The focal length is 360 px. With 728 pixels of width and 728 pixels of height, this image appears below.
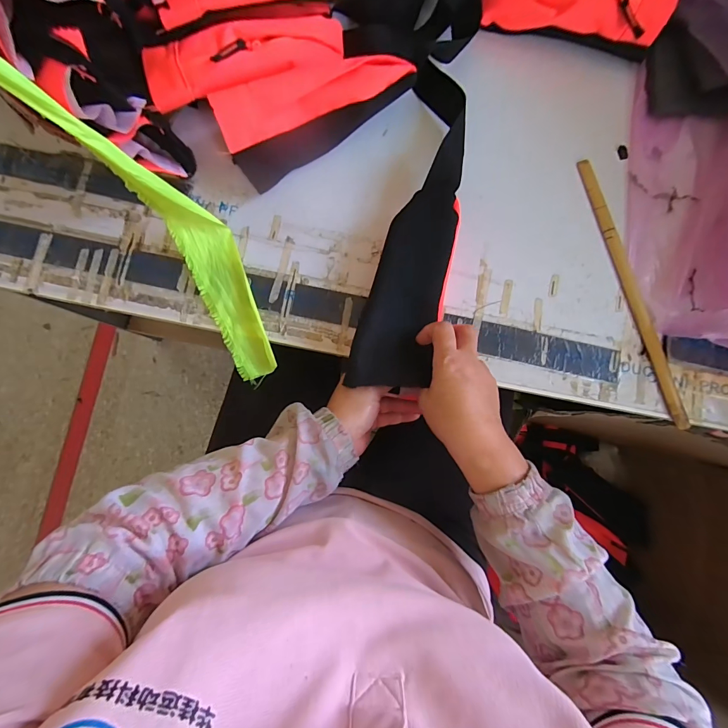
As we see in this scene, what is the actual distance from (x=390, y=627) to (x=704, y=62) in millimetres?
679

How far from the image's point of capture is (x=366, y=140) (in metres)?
0.45

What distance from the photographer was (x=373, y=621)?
8.94 inches

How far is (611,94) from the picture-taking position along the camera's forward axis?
467 millimetres

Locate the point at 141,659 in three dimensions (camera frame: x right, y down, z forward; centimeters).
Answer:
(-10.0, 13.3, 16.3)

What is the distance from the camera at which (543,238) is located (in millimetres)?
443

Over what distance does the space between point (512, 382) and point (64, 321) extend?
4.332ft

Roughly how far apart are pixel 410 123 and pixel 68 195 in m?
0.42

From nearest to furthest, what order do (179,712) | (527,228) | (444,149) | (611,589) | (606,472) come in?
(179,712)
(611,589)
(444,149)
(527,228)
(606,472)

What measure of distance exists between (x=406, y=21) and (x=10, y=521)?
5.118 feet

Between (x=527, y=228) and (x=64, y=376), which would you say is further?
(x=64, y=376)

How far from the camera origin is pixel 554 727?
18.7 centimetres

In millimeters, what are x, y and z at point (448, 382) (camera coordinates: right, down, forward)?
(79, 17, 337)

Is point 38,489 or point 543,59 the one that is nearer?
point 543,59

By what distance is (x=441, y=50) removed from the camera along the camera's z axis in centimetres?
44.6

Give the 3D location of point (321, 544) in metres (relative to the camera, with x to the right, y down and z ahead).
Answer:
(-0.037, 0.155, 0.311)

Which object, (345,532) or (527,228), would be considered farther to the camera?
(527,228)

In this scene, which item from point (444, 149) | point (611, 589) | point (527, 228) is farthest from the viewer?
point (527, 228)

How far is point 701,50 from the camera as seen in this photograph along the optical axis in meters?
0.43

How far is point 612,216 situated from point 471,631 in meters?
0.47

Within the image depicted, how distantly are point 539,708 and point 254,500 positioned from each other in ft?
0.77

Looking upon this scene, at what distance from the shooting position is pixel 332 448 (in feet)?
1.11

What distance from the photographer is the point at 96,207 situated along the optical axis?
0.44m
